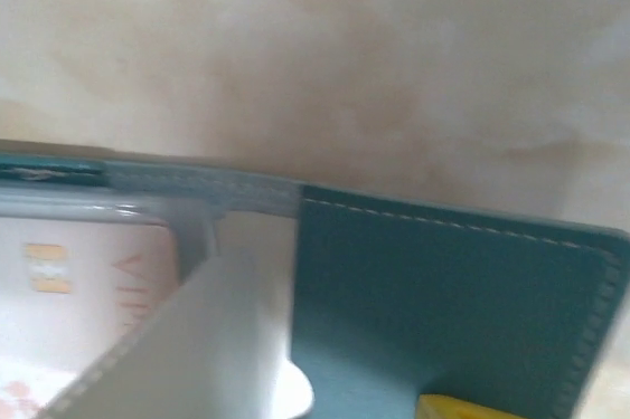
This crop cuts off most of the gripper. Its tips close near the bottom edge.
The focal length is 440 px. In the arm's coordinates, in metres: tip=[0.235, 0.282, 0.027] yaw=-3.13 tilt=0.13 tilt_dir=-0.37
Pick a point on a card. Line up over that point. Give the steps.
Card: pixel (49, 302)
Going straight down, the gripper lands at: (303, 374)
Error right in the image ≈ -0.060 m
Error up in the image ≈ 0.019 m
Image right, in the arm's axes = (cos(yaw), sin(yaw)) = (cos(-3.13), sin(-3.13)) = (-1.000, -0.012)
Image up, in the arm's axes = (-sin(yaw), cos(yaw)) = (0.012, -1.000)
Move = error right × image right + error up × image up = -0.060 × (-1.000, -0.012) + 0.019 × (0.012, -1.000) = (0.060, -0.018) m
Goal = tip + move = (0.235, 0.282) + (0.060, -0.018) = (0.295, 0.264) m
Length of the move = √(0.060² + (-0.018)²) = 0.063 m
Lined up already (within 0.02 m)? 0.063 ≥ 0.02, so no
